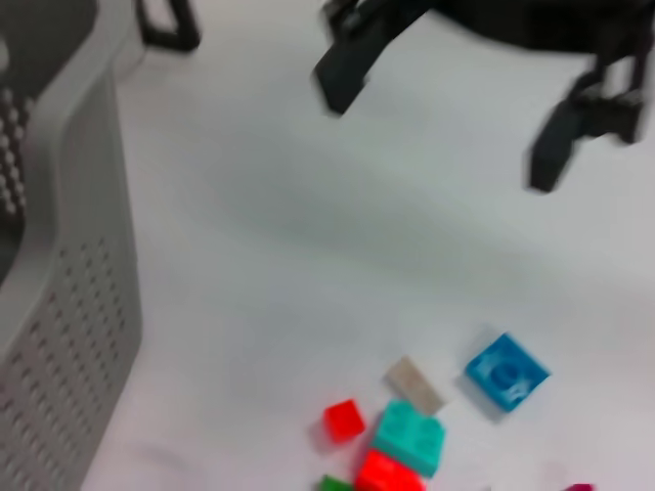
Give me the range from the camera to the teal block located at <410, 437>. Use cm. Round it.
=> Approx. 29 centimeters
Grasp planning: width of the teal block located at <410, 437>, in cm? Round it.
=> Approx. 3 centimeters
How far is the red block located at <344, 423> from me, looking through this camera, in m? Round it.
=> Approx. 0.30 meters
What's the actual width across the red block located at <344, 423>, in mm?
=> Approx. 17 millimeters
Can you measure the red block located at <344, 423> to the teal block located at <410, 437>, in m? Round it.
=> Approx. 0.03 meters
